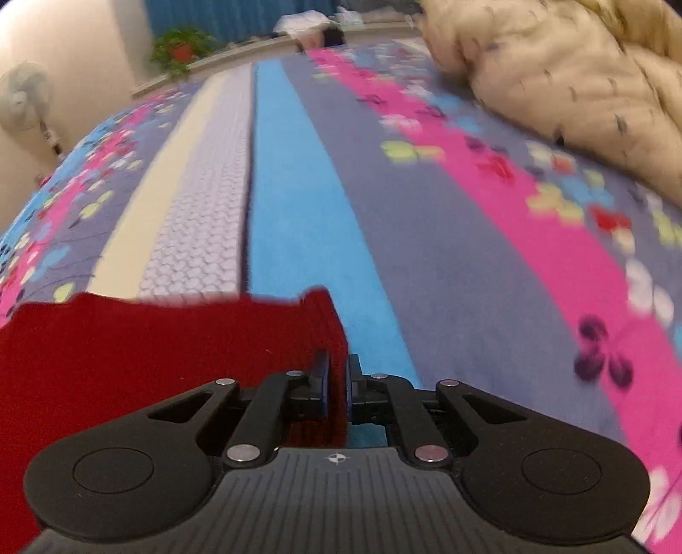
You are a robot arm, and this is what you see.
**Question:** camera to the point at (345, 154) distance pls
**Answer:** Depth: 39.0 cm.

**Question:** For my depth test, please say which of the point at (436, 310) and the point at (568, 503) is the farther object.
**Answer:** I think the point at (436, 310).

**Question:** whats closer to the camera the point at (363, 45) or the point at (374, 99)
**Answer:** The point at (374, 99) is in front.

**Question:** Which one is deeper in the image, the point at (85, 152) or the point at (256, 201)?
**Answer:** It's the point at (85, 152).

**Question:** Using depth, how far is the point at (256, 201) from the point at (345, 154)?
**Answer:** Around 13.8 cm, point to point.

